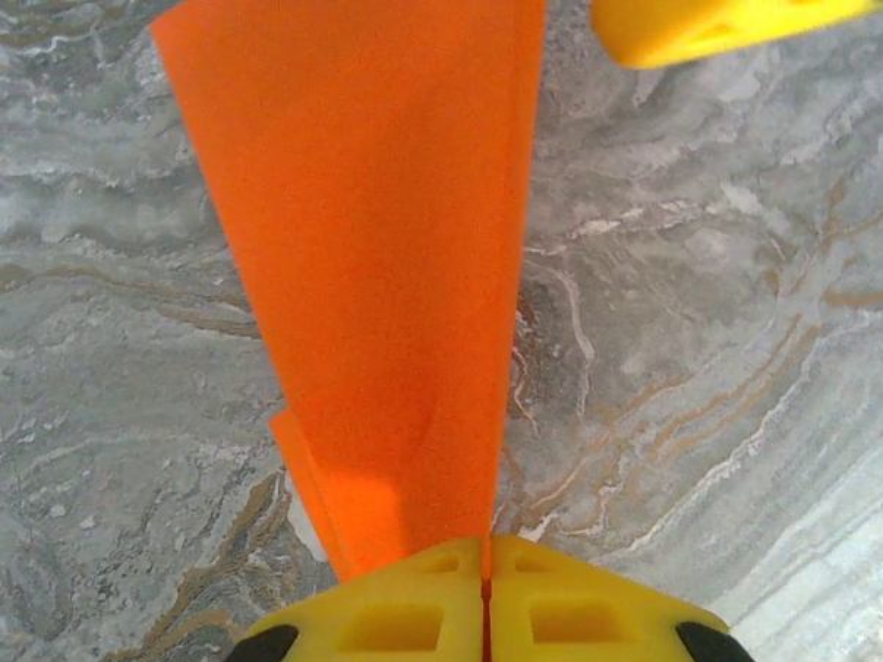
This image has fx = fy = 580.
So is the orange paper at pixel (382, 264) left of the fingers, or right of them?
Left
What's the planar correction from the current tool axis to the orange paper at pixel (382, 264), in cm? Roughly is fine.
Left 2 centimeters; up 4 centimeters
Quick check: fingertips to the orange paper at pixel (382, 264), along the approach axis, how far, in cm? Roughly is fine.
5 centimeters
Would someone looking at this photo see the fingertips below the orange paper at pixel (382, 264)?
Yes
